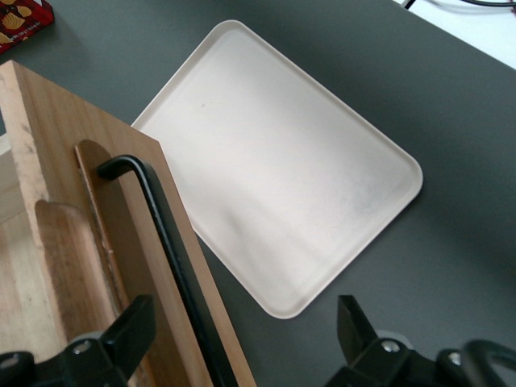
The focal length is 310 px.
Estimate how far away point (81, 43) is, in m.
0.555
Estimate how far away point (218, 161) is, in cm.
45.9
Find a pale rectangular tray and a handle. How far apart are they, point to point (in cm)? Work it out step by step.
Pale rectangular tray: pixel (289, 181), depth: about 42.7 cm
Handle: pixel (122, 164), depth: about 19.9 cm
Gap across the image: about 12.7 cm
Depth gap = 42.7 - 19.9 = 22.8 cm
Straight-line distance = sqrt(gap across the image^2 + depth gap^2) = sqrt(12.7^2 + 22.8^2) = 26.1 cm
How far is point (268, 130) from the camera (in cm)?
44.4
